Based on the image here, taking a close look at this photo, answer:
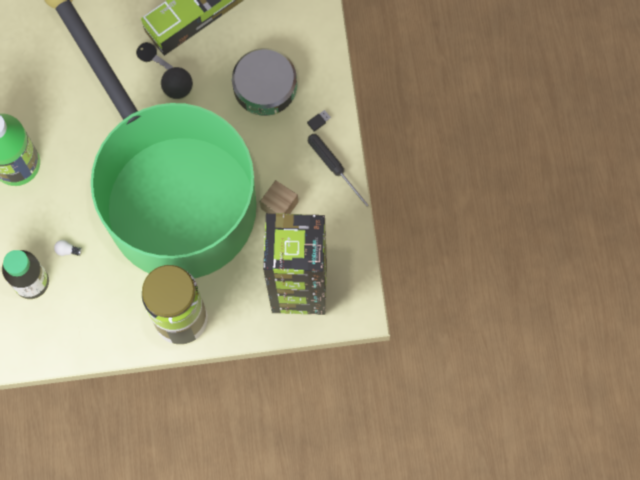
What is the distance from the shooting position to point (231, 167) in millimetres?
1969

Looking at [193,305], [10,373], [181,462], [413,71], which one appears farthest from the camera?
[413,71]

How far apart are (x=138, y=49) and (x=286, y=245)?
446 mm

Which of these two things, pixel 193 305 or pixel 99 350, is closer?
pixel 193 305

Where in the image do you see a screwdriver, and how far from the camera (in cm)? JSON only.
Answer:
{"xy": [330, 160], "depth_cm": 195.7}

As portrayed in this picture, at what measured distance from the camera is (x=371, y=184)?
8.797ft

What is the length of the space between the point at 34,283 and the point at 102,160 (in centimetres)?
17.4

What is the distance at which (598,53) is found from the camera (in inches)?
108.06

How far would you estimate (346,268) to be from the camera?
6.343ft

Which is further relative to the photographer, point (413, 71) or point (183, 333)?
point (413, 71)

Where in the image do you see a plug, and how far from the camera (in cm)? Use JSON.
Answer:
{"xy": [318, 120], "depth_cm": 198.1}

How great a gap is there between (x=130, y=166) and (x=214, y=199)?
120 millimetres

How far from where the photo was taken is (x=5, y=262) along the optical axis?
1840mm

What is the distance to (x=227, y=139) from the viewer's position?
1.92 m

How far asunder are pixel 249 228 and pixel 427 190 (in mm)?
810

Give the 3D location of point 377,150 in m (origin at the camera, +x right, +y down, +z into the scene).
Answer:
(0.103, -0.160, 2.699)

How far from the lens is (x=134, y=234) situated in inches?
76.61

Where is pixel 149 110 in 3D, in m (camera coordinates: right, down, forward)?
(-0.212, -0.161, 1.878)

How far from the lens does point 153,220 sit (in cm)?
195.1
